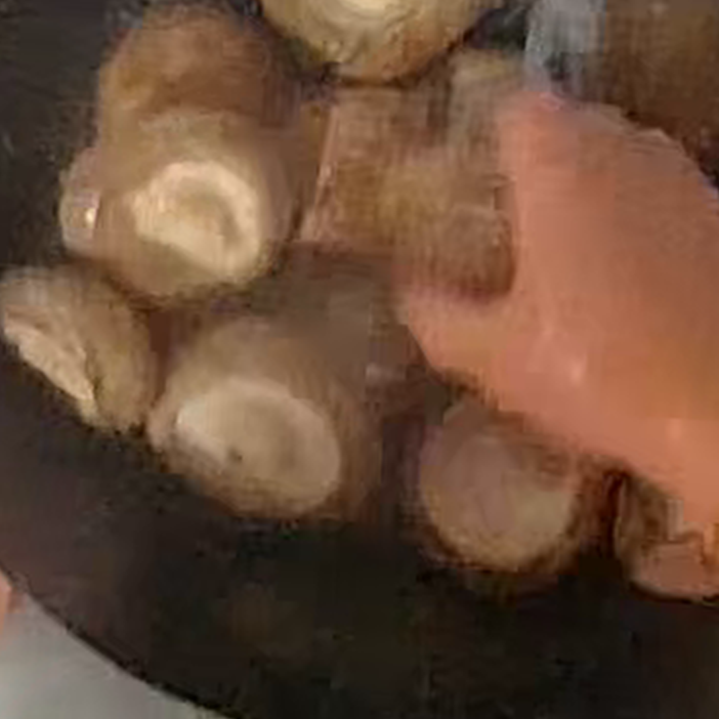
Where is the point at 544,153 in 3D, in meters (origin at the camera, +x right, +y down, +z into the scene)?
(0.050, -0.056, 0.414)

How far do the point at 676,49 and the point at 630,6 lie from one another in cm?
2.0

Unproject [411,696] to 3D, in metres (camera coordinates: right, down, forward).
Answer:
(0.016, 0.104, 0.482)

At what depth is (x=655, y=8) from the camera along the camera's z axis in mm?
478

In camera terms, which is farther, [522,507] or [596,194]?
[522,507]

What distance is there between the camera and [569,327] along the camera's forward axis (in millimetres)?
395

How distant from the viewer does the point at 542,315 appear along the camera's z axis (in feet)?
1.317

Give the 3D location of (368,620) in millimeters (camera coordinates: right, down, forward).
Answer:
(3, 82, 486)

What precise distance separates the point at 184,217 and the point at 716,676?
0.205 metres

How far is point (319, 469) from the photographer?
18.47 inches

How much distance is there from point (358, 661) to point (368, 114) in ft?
0.560

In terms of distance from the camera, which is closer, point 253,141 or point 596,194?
point 596,194

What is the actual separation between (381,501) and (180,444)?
0.216 feet

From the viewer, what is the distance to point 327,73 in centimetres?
47.7

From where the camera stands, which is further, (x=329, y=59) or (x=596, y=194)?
(x=329, y=59)

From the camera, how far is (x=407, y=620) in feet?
1.589

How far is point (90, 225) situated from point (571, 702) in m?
0.202

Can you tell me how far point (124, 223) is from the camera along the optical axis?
0.453 meters

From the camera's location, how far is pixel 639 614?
0.462 metres

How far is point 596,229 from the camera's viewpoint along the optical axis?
1.329 ft

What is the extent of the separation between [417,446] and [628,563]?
2.94 inches
